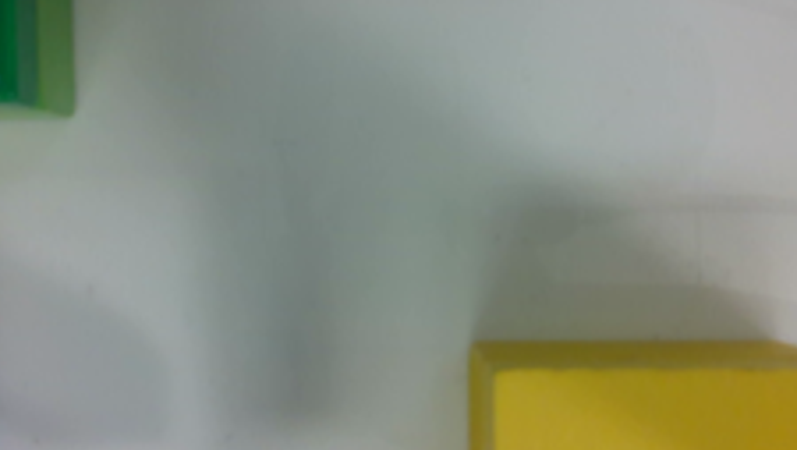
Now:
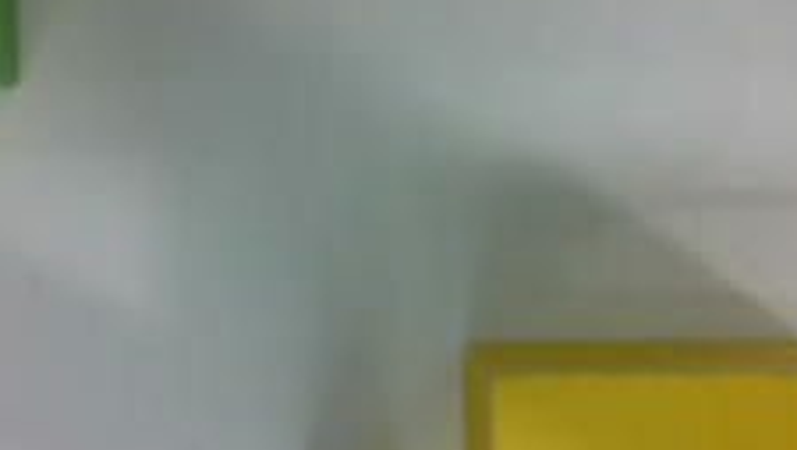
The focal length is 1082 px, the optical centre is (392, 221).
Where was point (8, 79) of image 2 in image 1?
[67, 110]
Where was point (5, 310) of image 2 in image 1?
[62, 313]
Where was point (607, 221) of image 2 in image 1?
[596, 234]
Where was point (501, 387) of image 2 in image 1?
[502, 380]
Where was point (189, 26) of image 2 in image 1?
[225, 62]
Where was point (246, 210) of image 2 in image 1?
[275, 225]
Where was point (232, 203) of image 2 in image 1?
[263, 219]
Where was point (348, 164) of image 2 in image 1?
[366, 184]
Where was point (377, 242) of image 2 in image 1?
[391, 253]
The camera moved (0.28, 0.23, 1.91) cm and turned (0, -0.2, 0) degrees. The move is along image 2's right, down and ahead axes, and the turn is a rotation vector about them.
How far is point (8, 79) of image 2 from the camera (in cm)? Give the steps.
Same point in image 1: (67, 110)
Lens distortion: small
Without the rotation = (67, 110) rotated by (0, 0.2, 0) degrees = (71, 110)
Parallax in x = 71 - 8 = 63 px
Pixels from centre = 71 - 392 = -321 px
Depth = (focal length * move right - pixels from centre * move ahead) / parallax = (1082 * 0.28 - (-321) * 1.91) / 63 = (302.96 - (-613.11)) / 63 = 916.07 / 63 = 14.5 cm
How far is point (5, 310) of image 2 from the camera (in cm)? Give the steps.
Same point in image 1: (62, 313)
Lens distortion: small
Without the rotation = (62, 313) rotated by (0, 0.2, 0) degrees = (66, 313)
Parallax in x = 66 - 5 = 61 px
Pixels from centre = 66 - 392 = -326 px
Depth = (focal length * move right - pixels from centre * move ahead) / parallax = (1082 * 0.28 - (-326) * 1.91) / 61 = (302.96 - (-622.66)) / 61 = 925.62 / 61 = 15.2 cm
